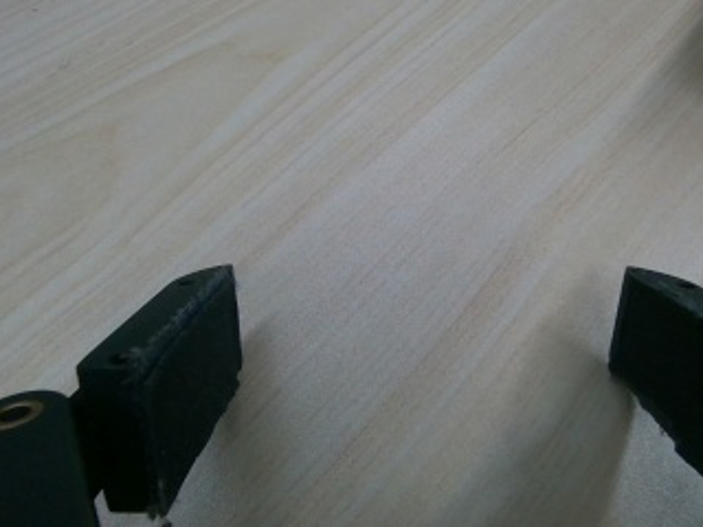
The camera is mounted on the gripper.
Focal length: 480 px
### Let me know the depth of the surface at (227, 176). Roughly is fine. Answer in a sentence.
Its depth is about 13 cm.

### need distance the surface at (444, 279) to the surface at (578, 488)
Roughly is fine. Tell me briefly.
Looks like 5 cm.

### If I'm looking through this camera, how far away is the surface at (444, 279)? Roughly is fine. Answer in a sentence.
I'd estimate 11 cm.

